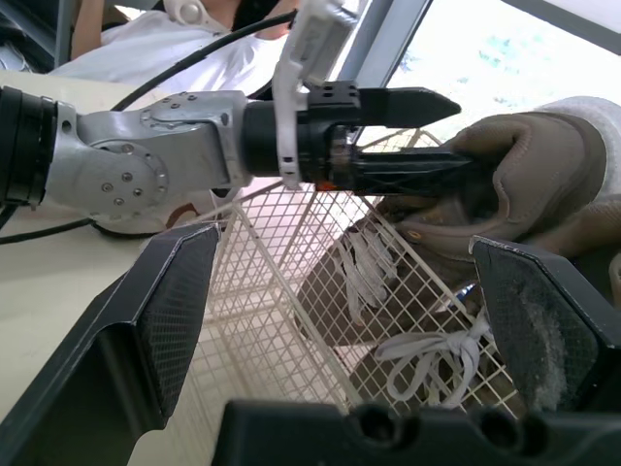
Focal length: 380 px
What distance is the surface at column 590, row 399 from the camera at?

The surface at column 590, row 399 sits about 0.060 m away.

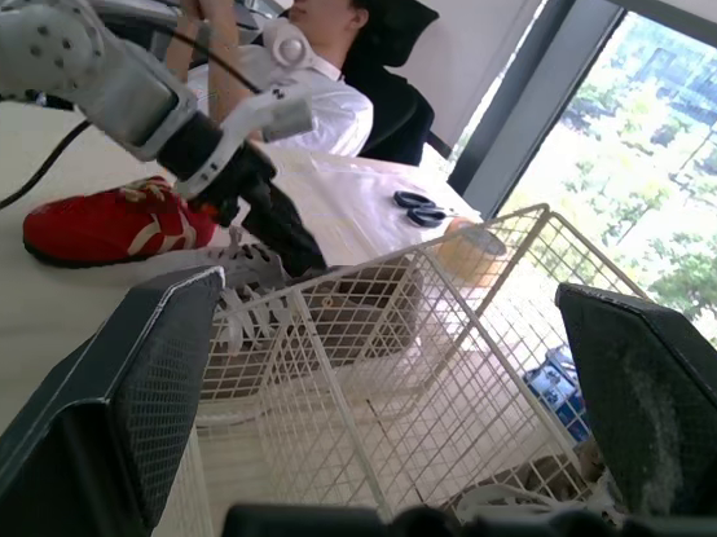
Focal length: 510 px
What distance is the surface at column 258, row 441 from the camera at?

The surface at column 258, row 441 sits about 0.359 m away.

